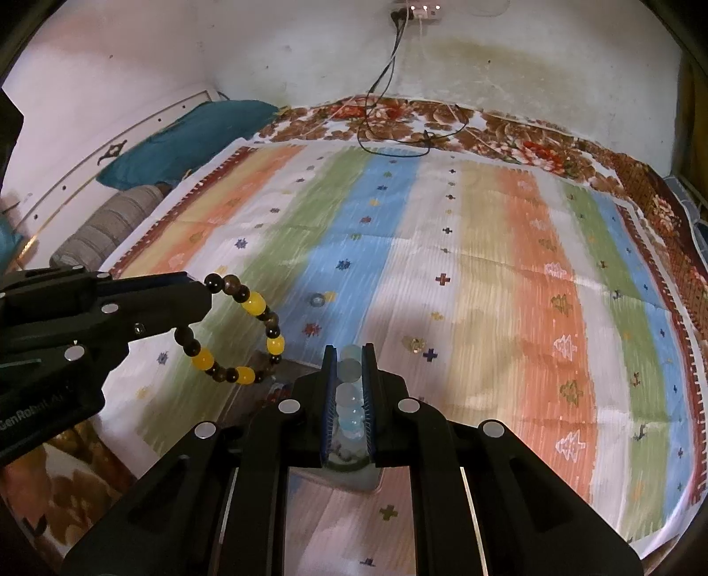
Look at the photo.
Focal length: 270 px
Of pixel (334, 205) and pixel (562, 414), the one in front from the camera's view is pixel (562, 414).
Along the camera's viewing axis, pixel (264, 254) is 42.4 cm out.
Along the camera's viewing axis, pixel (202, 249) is 44.7 cm out.
